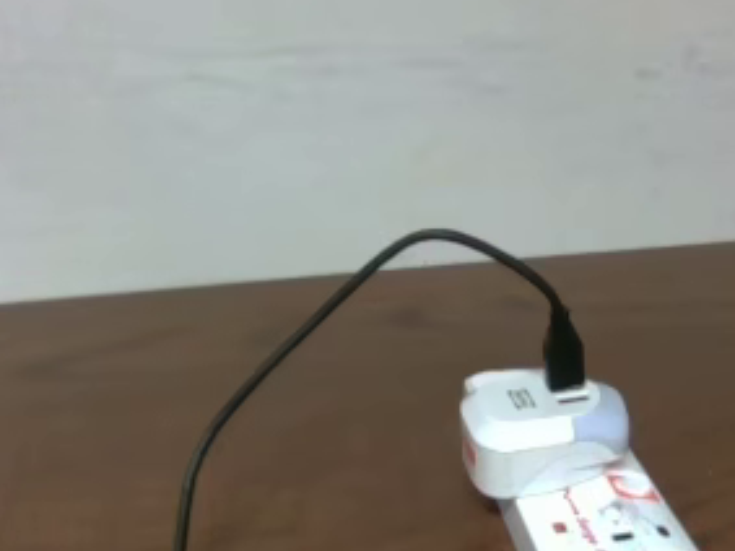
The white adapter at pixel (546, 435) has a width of 7.0cm.
